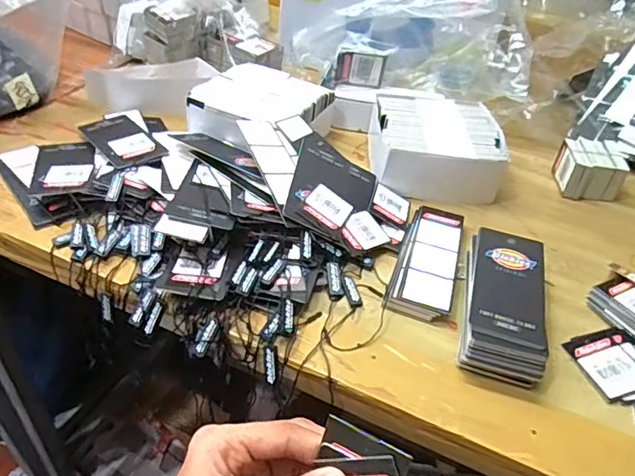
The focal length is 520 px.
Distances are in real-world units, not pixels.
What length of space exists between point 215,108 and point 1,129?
224 mm

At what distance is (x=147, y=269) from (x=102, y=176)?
0.104m

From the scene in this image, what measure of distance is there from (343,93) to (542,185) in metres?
0.230

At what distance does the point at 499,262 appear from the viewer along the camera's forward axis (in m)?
0.392

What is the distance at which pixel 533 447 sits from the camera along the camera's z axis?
0.319 metres

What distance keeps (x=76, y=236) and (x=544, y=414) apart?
14.10 inches

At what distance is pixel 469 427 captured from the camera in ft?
1.070

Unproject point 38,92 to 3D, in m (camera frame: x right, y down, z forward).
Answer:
(-0.293, -0.152, 0.544)

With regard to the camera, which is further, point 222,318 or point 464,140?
point 464,140

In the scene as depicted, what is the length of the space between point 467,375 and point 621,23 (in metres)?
0.589

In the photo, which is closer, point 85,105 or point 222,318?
point 222,318

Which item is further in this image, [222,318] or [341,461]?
[222,318]

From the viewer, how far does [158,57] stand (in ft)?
1.991

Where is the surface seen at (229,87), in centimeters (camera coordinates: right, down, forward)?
(-8.9, -15.1, 52.6)

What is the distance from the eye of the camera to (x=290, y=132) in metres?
0.477

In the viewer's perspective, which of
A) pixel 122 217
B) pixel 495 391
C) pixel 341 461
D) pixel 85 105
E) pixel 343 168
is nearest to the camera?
pixel 341 461

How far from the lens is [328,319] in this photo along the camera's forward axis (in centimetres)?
37.7

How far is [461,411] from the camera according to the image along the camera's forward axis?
0.335 meters

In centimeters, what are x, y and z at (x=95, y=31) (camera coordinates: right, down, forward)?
(-30.4, -28.2, 71.2)

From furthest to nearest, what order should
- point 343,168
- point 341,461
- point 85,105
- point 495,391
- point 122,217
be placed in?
1. point 85,105
2. point 343,168
3. point 122,217
4. point 495,391
5. point 341,461

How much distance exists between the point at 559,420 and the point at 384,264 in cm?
16.6

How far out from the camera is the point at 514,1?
1.939 ft

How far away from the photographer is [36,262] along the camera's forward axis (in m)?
0.414
